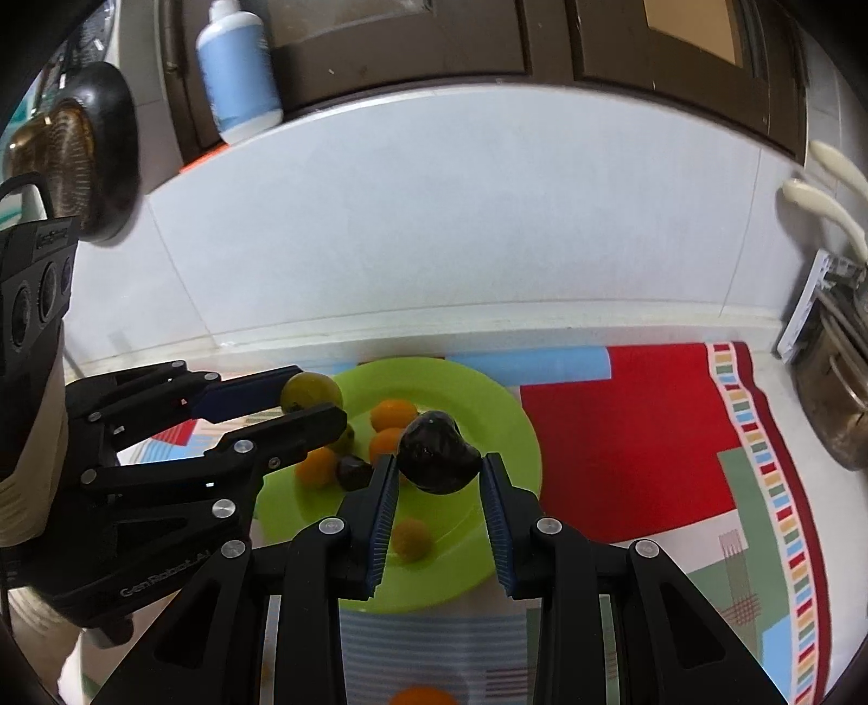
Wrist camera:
In a depth visualization where nearer surfaces are drawn brighter, which would appear darker, the dark glossy fruit @ column 435, row 459 or the orange @ column 393, row 412? Format: JSON
Answer: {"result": "the orange"}
Which would a lidar pulse from the camera bounce back from sooner: the dark glossy fruit @ column 435, row 459 or the orange @ column 393, row 412? Format: JSON
Answer: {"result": "the dark glossy fruit"}
